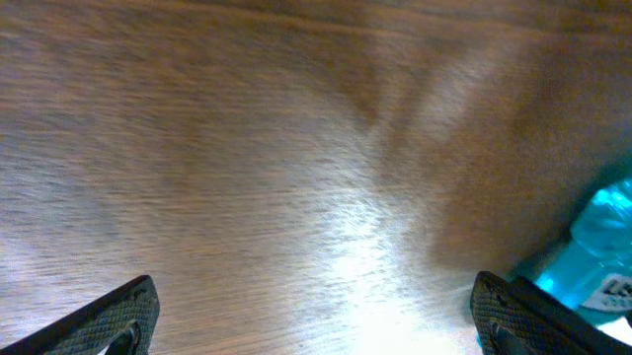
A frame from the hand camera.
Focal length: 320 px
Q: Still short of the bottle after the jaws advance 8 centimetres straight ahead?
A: no
